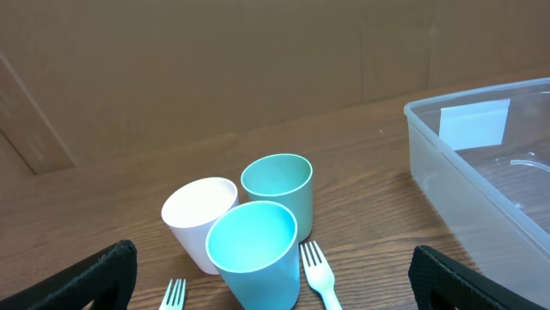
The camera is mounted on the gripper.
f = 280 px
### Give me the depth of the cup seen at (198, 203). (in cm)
I'd estimate 30.2 centimeters.

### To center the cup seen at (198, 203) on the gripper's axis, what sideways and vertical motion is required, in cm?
Shift 8.4 centimeters to the left and 10.7 centimeters down.

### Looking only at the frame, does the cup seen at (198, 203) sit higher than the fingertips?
Yes.

